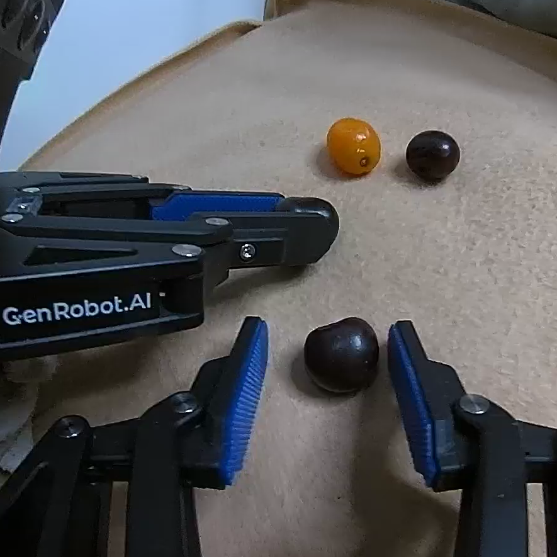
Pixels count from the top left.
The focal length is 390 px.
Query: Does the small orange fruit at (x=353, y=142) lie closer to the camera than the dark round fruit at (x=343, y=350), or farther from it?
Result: farther
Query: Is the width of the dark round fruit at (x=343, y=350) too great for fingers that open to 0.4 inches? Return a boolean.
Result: true
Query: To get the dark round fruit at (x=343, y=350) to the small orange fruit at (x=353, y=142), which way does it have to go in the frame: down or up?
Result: up
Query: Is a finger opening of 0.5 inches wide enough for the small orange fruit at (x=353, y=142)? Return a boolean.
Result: false
